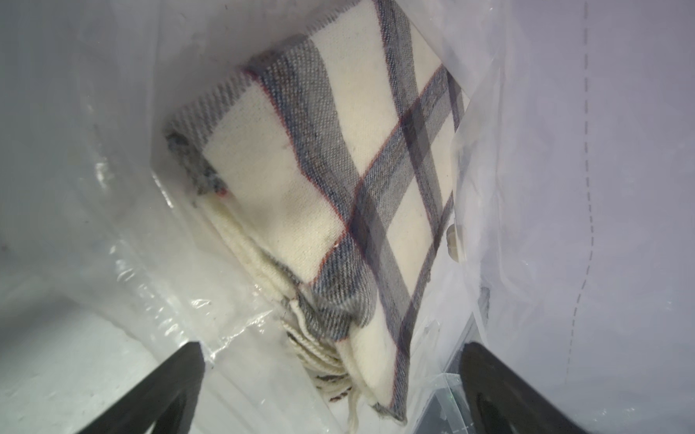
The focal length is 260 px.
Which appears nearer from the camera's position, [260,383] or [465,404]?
[260,383]

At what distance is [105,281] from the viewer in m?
0.105

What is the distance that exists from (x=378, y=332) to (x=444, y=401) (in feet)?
1.097

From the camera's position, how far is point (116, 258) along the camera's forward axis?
4.20 inches

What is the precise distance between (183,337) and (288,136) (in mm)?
107

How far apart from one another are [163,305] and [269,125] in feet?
0.307

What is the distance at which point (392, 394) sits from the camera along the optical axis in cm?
22.2

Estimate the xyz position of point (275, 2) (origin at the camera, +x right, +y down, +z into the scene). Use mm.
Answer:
(-42, -117, 147)

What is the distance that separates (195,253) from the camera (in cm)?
13.0

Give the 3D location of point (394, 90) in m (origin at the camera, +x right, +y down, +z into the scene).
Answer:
(0.034, -0.086, 0.188)

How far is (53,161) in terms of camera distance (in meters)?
0.090

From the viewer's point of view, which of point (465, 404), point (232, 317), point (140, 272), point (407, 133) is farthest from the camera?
point (465, 404)

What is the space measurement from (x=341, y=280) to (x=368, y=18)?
146mm

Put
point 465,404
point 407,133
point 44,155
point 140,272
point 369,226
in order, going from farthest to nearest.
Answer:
point 465,404, point 407,133, point 369,226, point 140,272, point 44,155

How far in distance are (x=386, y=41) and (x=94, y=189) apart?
17.6 centimetres

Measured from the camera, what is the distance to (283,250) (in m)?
0.125

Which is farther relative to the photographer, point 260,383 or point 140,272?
point 260,383

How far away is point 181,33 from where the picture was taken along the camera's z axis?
116mm

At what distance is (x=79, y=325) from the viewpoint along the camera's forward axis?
0.328 ft

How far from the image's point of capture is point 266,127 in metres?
0.112

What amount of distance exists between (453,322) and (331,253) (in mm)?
395

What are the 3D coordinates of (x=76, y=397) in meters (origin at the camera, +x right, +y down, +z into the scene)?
(-0.107, 0.067, 0.101)

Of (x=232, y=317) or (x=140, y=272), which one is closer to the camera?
(x=140, y=272)
